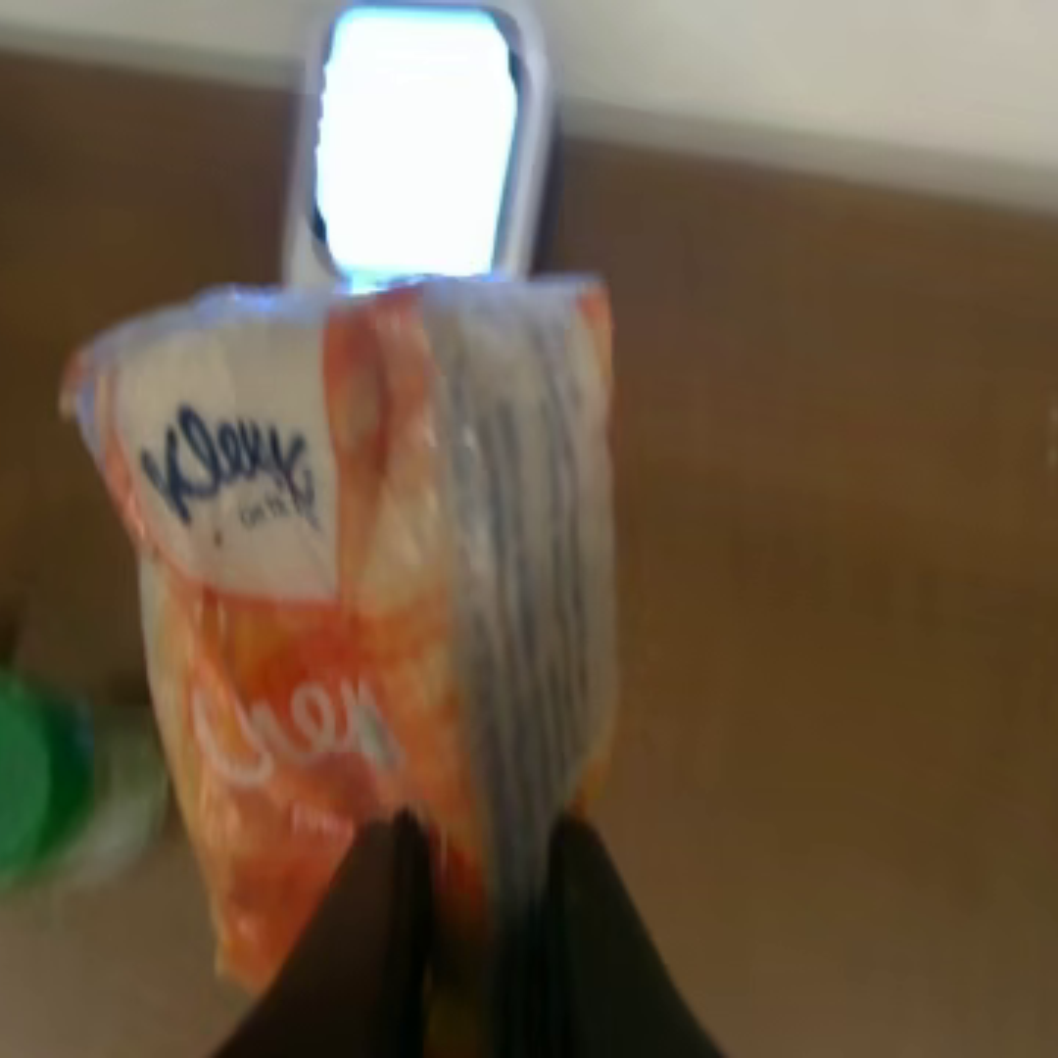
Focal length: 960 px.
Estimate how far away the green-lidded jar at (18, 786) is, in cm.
30.5
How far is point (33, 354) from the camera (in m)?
0.436
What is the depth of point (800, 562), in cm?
35.1
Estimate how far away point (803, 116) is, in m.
0.387
